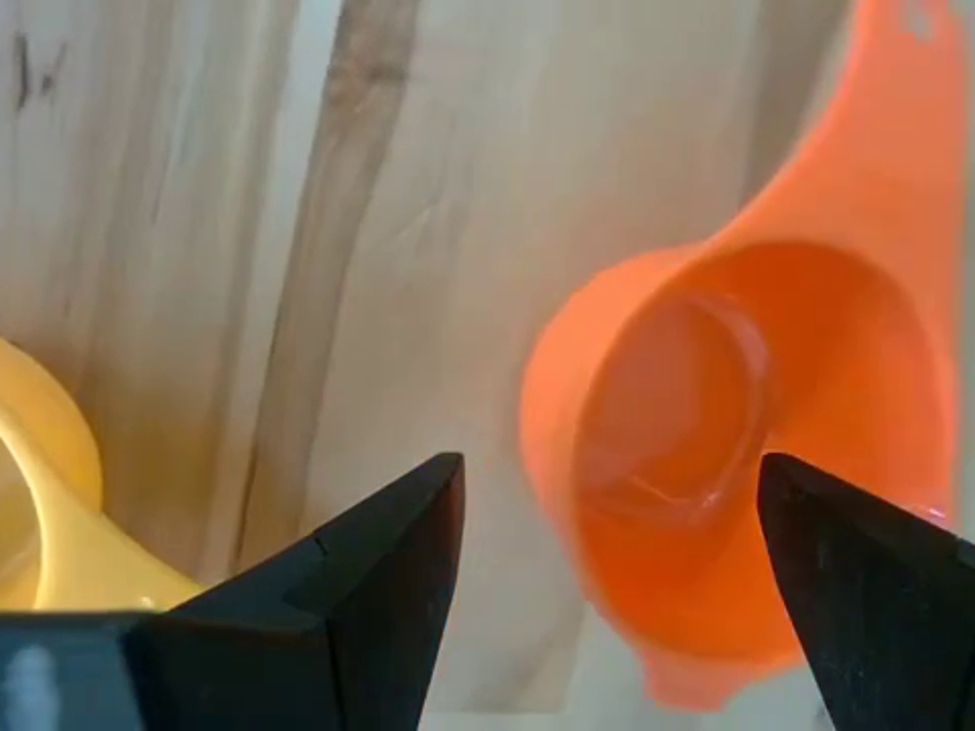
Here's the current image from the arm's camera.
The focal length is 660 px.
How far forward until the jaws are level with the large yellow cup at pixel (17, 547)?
about 1.3 centimeters
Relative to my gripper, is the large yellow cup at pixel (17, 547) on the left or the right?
left
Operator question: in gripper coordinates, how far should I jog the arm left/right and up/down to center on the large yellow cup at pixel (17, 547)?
left 11.9 centimeters / down 2.2 centimeters
